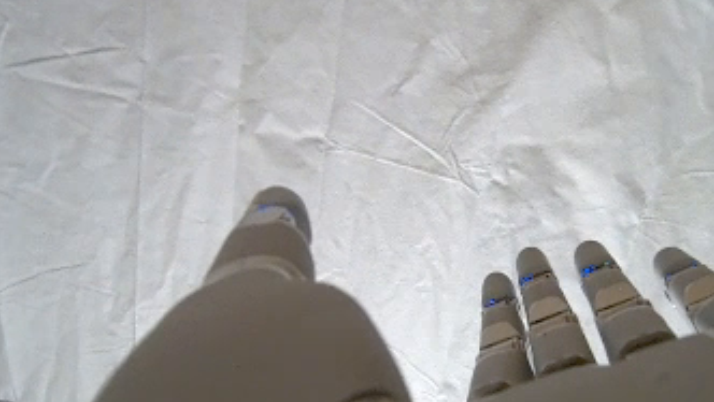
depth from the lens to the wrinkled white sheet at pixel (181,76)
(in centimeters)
64.4 cm

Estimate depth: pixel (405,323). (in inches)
25.2 in

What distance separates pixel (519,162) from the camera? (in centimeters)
57.2 cm

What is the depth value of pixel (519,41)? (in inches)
21.6 in

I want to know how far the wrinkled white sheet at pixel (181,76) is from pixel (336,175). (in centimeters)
21.4 cm

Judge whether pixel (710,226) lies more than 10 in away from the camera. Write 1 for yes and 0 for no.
1

